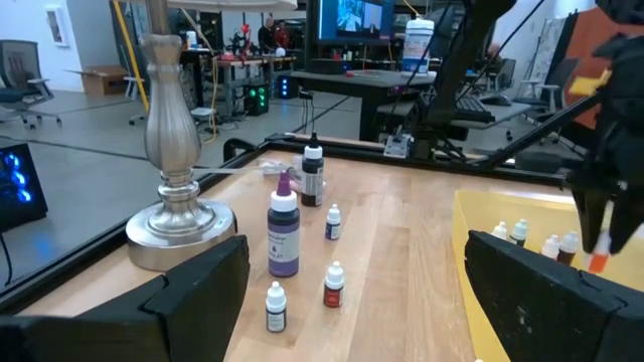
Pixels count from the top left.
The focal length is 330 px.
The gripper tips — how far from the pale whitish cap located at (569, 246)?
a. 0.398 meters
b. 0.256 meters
a
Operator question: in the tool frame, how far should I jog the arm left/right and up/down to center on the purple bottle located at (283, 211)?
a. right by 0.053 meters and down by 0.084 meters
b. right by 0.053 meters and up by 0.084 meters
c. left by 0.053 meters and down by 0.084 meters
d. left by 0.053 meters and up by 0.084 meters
c
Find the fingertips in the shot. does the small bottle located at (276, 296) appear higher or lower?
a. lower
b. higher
a
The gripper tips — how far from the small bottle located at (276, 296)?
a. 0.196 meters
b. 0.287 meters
a
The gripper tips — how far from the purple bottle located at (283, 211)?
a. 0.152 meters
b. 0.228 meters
b
